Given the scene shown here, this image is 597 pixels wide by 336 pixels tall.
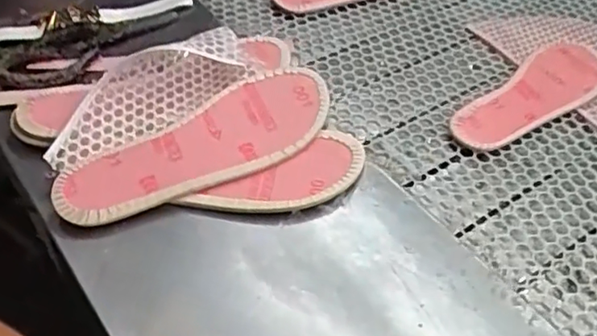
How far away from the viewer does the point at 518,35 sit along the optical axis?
0.70m

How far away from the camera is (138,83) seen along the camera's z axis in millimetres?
533

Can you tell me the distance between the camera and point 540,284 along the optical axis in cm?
45.5

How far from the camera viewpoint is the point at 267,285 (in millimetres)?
428

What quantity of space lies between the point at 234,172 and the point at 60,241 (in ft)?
0.47

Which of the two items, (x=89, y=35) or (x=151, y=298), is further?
(x=89, y=35)

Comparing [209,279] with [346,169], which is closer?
[209,279]

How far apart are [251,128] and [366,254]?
5.85 inches

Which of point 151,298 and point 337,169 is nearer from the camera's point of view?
point 151,298

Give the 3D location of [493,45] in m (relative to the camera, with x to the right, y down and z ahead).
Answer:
(0.225, -0.141, 0.668)

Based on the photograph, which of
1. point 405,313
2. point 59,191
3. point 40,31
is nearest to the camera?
point 405,313

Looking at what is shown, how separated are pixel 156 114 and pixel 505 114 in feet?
1.08

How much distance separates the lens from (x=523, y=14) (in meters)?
0.72

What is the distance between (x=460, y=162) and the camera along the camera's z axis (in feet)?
1.77

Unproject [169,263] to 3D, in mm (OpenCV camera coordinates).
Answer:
(-96, 71, 441)

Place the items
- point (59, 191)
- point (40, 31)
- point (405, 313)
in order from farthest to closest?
point (40, 31) > point (59, 191) > point (405, 313)

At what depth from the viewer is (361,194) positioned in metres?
0.48

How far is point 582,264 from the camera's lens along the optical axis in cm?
46.7

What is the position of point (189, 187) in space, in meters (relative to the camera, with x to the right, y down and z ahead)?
(-0.086, 0.016, 0.474)

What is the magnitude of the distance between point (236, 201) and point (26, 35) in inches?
11.70

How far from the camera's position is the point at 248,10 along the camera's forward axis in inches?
27.96

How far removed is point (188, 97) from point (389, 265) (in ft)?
0.79
